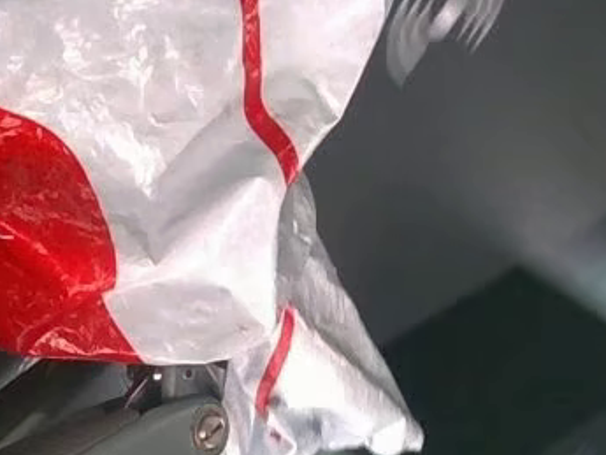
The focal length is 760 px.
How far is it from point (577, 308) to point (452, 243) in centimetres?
7.7

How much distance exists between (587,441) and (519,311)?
8.4 centimetres

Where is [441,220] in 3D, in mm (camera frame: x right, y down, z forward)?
(66, -3, 396)

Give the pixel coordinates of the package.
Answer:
(118, 181)

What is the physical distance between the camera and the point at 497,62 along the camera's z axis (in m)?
0.364

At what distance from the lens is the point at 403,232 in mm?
381

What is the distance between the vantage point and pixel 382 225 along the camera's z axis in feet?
1.214

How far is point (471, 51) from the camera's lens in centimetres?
35.0

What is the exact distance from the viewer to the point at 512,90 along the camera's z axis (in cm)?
38.1

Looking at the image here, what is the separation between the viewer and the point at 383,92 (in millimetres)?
328

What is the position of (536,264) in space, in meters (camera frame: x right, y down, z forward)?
(0.133, 0.023, 0.475)

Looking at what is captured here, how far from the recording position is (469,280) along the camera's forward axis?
0.438 meters

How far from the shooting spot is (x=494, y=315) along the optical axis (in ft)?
1.407

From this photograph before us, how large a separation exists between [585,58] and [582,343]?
0.462ft

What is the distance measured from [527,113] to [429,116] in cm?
7.0
